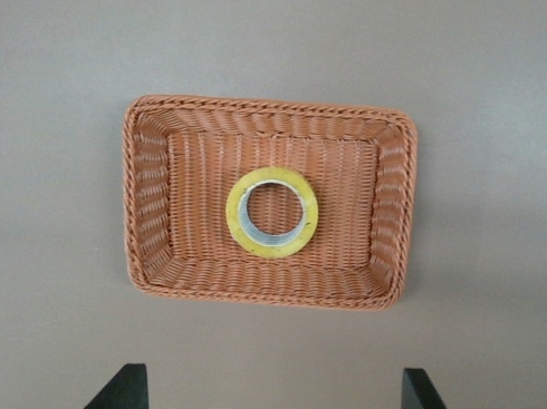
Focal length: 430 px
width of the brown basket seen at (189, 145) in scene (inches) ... 9.6
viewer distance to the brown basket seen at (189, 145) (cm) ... 56.5
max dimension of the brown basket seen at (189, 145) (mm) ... 344
